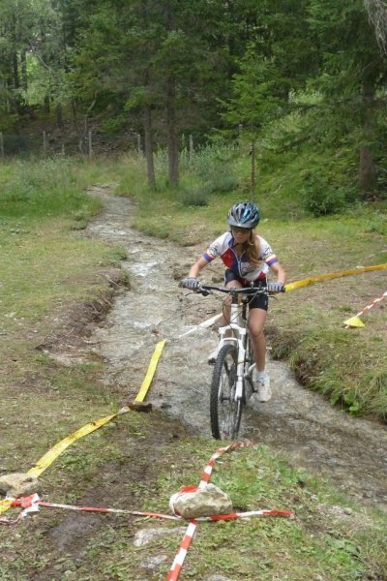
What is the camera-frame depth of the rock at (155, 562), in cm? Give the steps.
Edge pixels: (141, 568), (166, 555)
True size across the line of sight ≈ 13.6 cm
Apparent size = √((166 - 141)² + (568 - 555)²) = 28 px
Focal length ≈ 640 px
Distance from the camera = focal length × true size / apparent size = 640 × 13.6 / 28 = 310.9 cm
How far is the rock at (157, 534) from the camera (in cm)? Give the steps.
Edge pixels: (133, 542), (184, 527)
True size across the line of sight ≈ 28.5 cm
Apparent size = √((184 - 133)² + (542 - 527)²) = 53 px
Distance from the camera = focal length × true size / apparent size = 640 × 28.5 / 53 = 344.2 cm
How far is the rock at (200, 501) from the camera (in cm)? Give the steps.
Edge pixels: (169, 507), (230, 497)
True size across the line of sight ≈ 34.2 cm
Apparent size = √((230 - 169)² + (507 - 497)²) = 62 px
Distance from the camera = focal length × true size / apparent size = 640 × 34.2 / 62 = 353.0 cm
